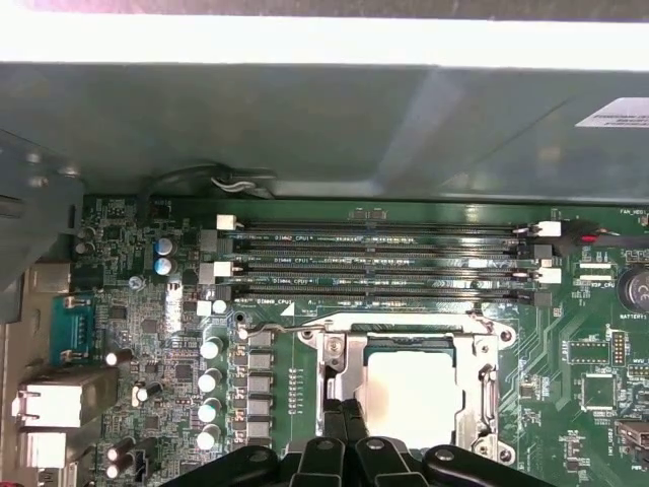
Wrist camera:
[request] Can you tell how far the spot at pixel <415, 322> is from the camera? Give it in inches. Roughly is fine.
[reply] 7 inches.
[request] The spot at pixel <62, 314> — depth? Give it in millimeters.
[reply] 180 millimeters.
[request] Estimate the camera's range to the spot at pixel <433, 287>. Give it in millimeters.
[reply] 189 millimeters.
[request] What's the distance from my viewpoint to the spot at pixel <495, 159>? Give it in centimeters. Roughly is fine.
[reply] 13 centimeters.
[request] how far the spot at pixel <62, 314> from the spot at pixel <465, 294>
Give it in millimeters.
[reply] 186 millimeters.
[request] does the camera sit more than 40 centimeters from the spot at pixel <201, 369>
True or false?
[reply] False.
